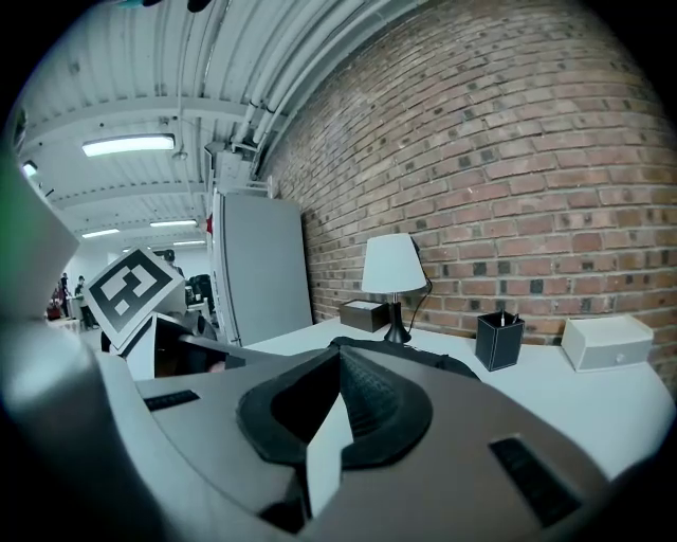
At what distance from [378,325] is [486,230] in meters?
0.52

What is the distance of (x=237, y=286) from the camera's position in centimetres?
78.8

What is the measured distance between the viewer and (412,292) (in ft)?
1.98

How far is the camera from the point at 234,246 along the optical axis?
2.567 feet

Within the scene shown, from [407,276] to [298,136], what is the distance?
1505 mm

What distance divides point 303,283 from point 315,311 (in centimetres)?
26.4

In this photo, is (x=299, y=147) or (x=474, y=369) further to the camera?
(x=299, y=147)

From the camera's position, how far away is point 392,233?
639mm

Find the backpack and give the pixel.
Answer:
(423, 360)

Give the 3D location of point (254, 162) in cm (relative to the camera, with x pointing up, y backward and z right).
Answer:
(146.1, -177.1, -117.1)

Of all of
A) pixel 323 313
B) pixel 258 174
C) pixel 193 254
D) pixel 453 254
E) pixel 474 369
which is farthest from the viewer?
pixel 193 254

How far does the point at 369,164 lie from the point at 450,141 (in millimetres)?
369

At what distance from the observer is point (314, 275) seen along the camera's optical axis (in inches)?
44.93

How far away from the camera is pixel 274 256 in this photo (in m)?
0.94

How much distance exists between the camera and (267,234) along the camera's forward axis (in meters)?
0.91

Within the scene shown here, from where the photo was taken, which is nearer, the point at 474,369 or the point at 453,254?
the point at 474,369

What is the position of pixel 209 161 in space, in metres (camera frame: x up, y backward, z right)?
(1.482, -1.557, -1.781)

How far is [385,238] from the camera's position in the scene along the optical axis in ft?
1.52
